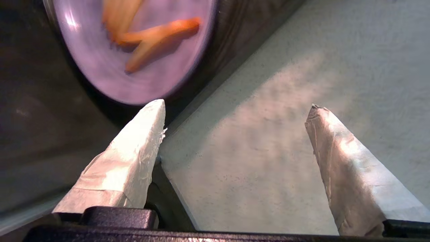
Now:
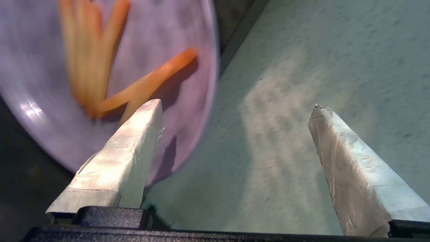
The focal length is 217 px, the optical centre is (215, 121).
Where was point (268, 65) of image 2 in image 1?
[288, 61]
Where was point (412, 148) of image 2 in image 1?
[392, 158]
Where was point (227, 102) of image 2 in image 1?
[246, 85]
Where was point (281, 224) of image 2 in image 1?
[264, 202]
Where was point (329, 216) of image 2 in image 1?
[306, 205]
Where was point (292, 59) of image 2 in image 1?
[310, 60]
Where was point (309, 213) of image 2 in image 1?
[291, 199]
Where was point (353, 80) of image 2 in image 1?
[356, 89]
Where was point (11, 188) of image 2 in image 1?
[56, 109]
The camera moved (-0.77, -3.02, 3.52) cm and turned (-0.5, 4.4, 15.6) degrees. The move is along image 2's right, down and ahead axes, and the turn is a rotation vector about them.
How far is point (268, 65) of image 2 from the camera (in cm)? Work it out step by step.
Same point in image 1: (288, 61)
Lens distortion: small
Without the rotation = (288, 61) rotated by (0.5, -4.4, -15.6) degrees = (252, 45)
Shift in y = 45 - 65 = -20 px
Pixels from centre = 45 - 121 = -76 px
Depth = (focal length * move down - pixels from centre * move ahead) / shift = (217 * (-3.02) - (-76) * 3.52) / (-20) = (-655.34 - (-267.52)) / (-20) = -387.82 / (-20) = 19.4 cm
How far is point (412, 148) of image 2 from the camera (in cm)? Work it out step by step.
Same point in image 1: (392, 158)
Lens distortion: small
Without the rotation = (392, 158) rotated by (0.5, -4.4, -15.6) degrees = (369, 110)
Shift in x = 369 - 412 = -43 px
Pixels from centre = 369 - 215 = 154 px
Depth = (focal length * move right - pixels from centre * move ahead) / shift = (217 * (-0.77) - 154 * 3.52) / (-43) = (-167.09 - 542.08) / (-43) = -709.17 / (-43) = 16.5 cm
